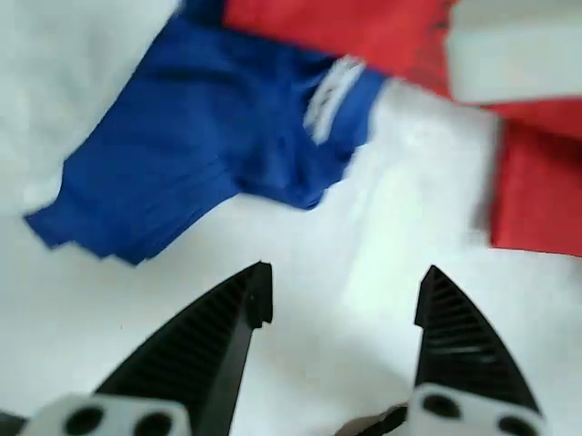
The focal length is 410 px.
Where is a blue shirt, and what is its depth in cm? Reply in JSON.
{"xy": [191, 145], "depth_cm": 18.4}
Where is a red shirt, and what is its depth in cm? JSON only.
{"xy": [536, 182], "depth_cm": 20.0}
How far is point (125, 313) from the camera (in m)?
0.24
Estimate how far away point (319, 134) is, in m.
0.19
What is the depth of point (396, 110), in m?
0.20
